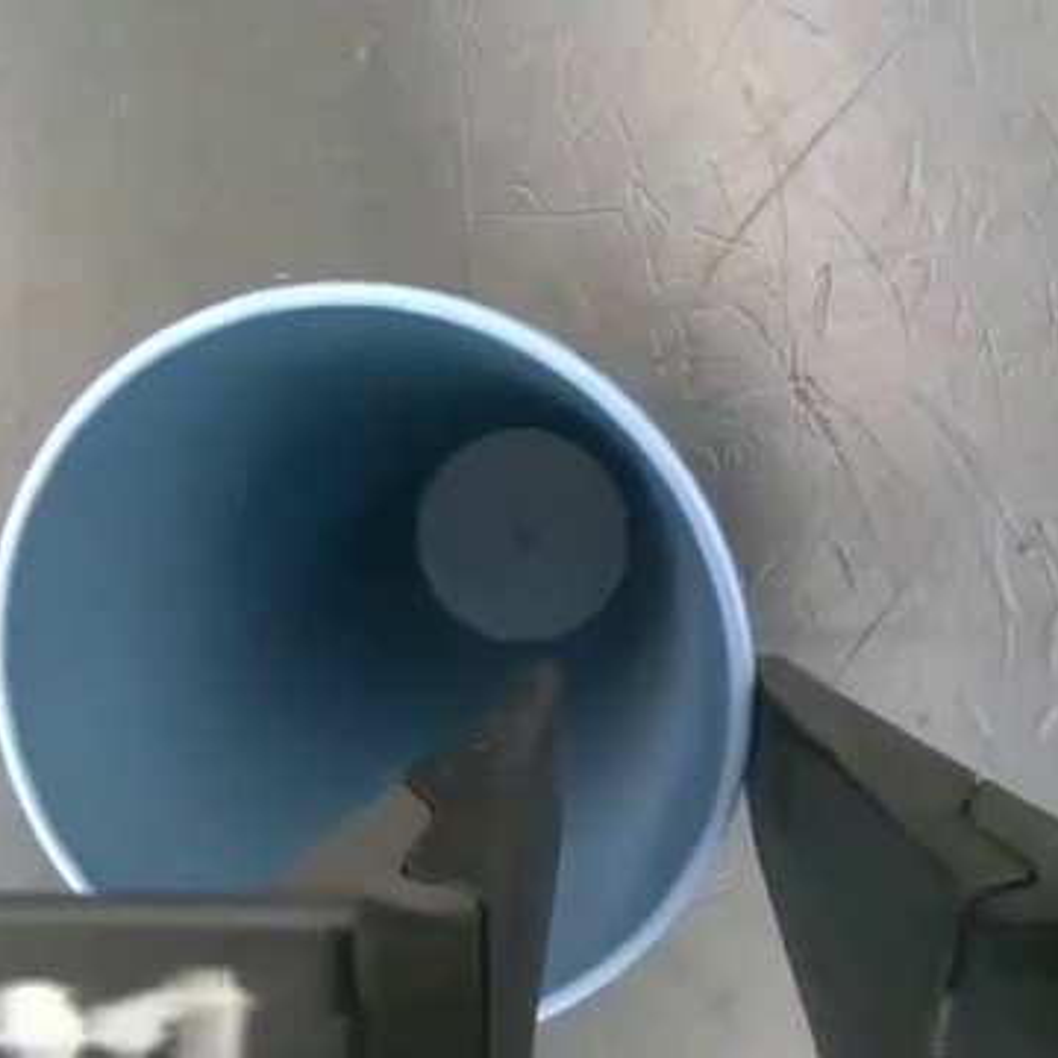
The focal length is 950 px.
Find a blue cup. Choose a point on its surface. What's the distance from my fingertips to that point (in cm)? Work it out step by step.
Where the fingertips would meet: pixel (652, 695), depth ~ 10.9 cm
Blue cup: pixel (360, 509), depth ~ 18.8 cm
Forward = object depth - fingertip depth = 18.8 - 10.9 = 7.9 cm
Right of the fingertips ~ -5.0 cm
Down from the fingertips ~ -2.3 cm
Straight-line distance = sqrt(forward**2 + right**2 + down**2) = sqrt(7.9**2 + (-5.0)**2 + (-2.3)**2) = 9.6 cm
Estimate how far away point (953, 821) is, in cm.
6.7
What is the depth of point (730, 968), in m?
0.230
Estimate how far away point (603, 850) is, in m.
0.117
